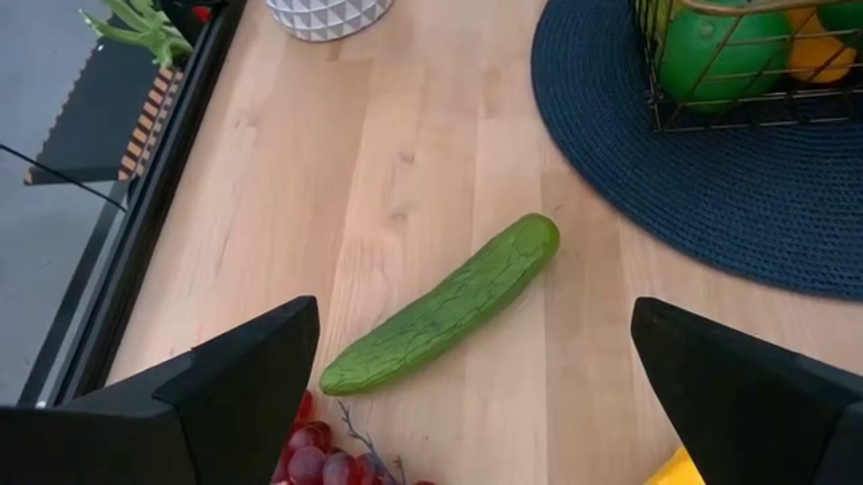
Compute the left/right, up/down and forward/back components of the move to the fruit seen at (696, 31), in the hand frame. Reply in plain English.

Roughly 130 mm to the right, 85 mm up and 162 mm forward.

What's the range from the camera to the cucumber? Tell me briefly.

About 244 mm.

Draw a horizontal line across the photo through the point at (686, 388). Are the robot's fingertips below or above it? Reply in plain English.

The robot's fingertips appear above the point at (686, 388) in the photo.

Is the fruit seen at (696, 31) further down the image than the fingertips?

No.

